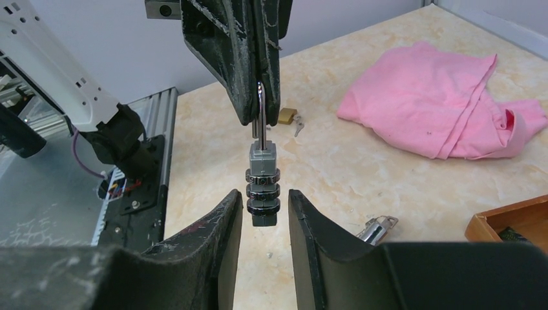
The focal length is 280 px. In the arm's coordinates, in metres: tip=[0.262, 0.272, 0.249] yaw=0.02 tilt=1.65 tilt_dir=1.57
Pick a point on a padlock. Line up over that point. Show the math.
Padlock: pixel (262, 161)
Going straight down, the gripper lands at: (266, 195)
Error right in the picture ≈ 0.009 m
Error up in the picture ≈ -0.016 m (measured in the arm's xy plane; from this camera angle, the point appears above the landing spot)
Picture right, in the arm's axes = (cos(yaw), sin(yaw)) = (cos(0.02), sin(0.02)) = (1.000, 0.020)
Picture up, in the arm's axes = (-sin(yaw), cos(yaw)) = (-0.020, 1.000)
Move = error right × picture right + error up × picture up = 0.009 × (1.000, 0.020) + (-0.016) × (-0.020, 1.000) = (0.009, -0.016) m
Goal = tip + move = (0.262, 0.272) + (0.009, -0.016) = (0.271, 0.256) m
Distance to move = √(0.009² + (-0.016)²) = 0.018 m
Lined up to begin with (within 0.02 m)? 0.018 < 0.02, so yes
